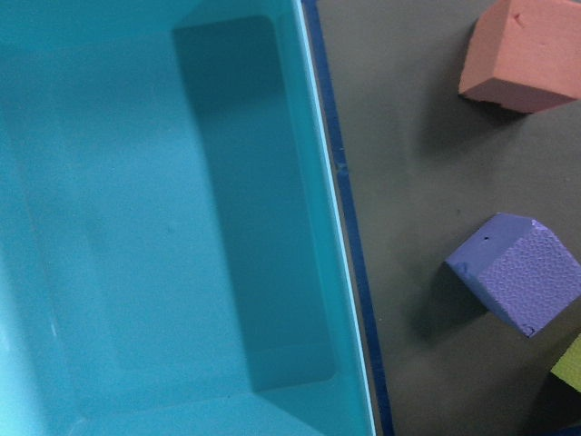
> If I'm looking through this camera, how far away is the surface at [330, 164], in cm?
33.9
> How far off is the surface at [271, 33] from whoever took this picture, in cm?
32.5
> Give me the depth of the surface at [98, 41]. Measure in cm.
32.1
> What's the camera depth reading for the surface at [181, 82], in cm?
32.7
> Camera-to-surface at [267, 94] range, in cm?
33.0
> Q: distance between the surface at [181, 82] and the surface at [193, 53], in cm?
2.4
> From the camera, how far is the surface at [120, 163], in cm?
33.2
> Depth of the surface at [193, 53] from the viewer, in cm?
32.5
